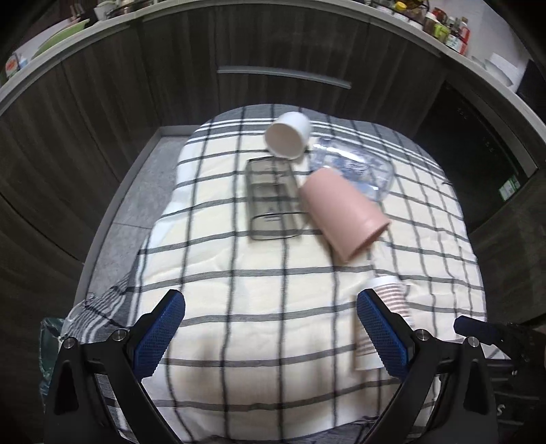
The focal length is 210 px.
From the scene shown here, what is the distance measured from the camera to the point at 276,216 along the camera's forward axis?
28.0 cm

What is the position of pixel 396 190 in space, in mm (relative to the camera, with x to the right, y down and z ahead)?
(227, -74, 327)

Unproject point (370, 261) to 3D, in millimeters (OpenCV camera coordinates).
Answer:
(134, 39, 258)

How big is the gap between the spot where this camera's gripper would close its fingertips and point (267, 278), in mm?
110

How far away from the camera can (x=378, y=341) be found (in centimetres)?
8.0

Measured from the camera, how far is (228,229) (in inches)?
10.47

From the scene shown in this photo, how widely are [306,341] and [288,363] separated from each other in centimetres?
3.2

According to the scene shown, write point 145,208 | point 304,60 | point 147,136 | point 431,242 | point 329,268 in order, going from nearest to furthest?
point 329,268 → point 431,242 → point 304,60 → point 145,208 → point 147,136

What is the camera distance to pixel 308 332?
0.211 meters

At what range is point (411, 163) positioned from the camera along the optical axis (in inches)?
14.75

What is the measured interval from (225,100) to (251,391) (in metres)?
1.072

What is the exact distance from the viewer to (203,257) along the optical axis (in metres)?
0.243

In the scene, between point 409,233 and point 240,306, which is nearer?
point 240,306

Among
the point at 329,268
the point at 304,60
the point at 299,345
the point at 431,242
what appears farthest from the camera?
the point at 304,60

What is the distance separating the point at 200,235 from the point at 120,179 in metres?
0.848

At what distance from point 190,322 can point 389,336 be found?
0.200m

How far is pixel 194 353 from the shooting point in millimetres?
188

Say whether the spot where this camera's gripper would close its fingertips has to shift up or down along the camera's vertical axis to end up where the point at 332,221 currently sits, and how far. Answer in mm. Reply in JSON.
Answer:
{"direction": "up", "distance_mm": 47}

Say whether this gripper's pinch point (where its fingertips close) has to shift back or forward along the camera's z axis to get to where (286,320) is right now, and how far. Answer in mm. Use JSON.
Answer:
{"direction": "forward", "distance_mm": 86}

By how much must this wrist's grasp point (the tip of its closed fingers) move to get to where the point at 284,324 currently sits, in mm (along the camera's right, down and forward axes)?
(16, 67, 83)

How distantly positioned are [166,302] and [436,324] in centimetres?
33.4

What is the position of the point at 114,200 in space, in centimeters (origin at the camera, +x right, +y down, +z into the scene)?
(-71.8, -14.5, 76.6)

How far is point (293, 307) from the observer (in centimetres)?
22.4

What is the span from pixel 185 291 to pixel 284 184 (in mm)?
192

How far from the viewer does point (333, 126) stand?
402 mm

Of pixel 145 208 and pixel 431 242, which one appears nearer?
pixel 431 242
